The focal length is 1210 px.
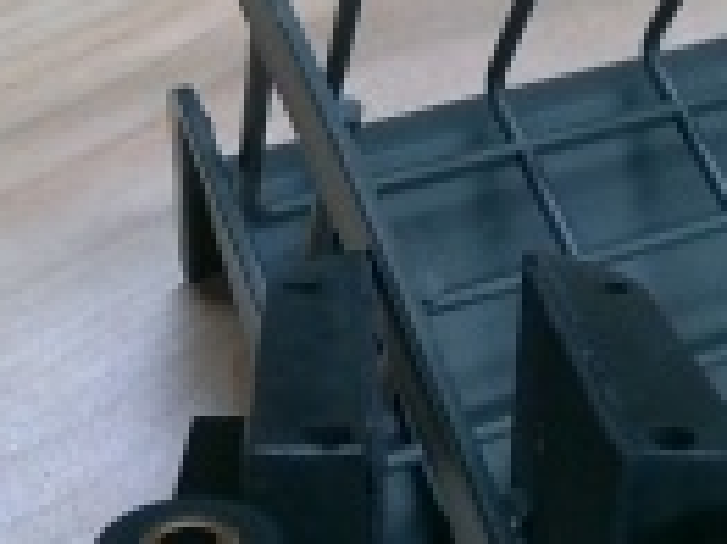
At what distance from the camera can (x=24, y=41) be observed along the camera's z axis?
9.11 inches

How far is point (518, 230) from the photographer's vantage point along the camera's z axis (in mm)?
204

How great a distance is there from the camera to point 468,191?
0.205 m

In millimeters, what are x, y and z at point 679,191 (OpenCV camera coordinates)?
(55, -14, 213)

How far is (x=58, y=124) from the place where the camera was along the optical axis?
22.4cm

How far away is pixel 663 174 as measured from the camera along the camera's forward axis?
21.4 cm

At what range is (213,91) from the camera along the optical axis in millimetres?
232

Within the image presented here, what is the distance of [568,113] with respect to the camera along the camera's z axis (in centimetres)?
21.5

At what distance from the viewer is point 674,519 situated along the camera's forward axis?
78 mm

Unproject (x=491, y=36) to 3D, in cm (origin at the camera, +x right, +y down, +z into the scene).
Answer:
(2.6, -4.8, 24.9)

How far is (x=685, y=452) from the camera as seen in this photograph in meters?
0.077

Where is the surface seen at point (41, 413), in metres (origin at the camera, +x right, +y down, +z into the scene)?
(-0.054, 0.024, 0.199)
